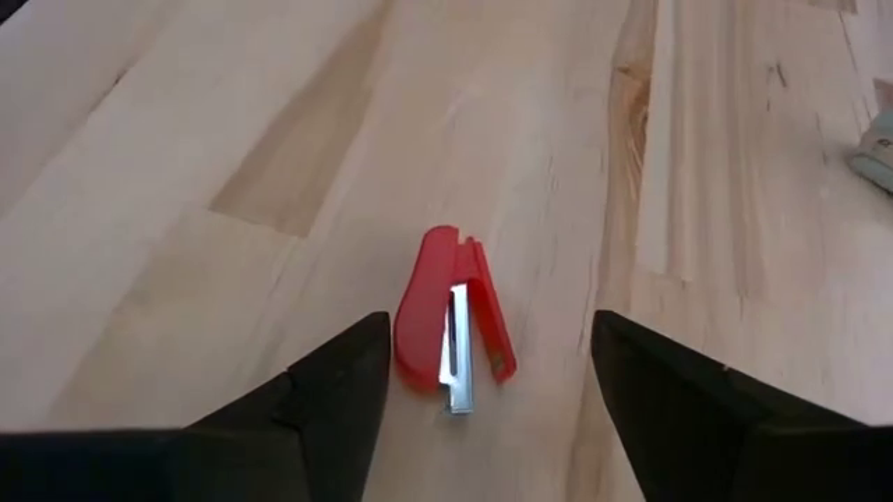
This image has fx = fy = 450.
[INFO] the small red stapler located at [449, 325] distance from fingertips (centimeters): 1.2
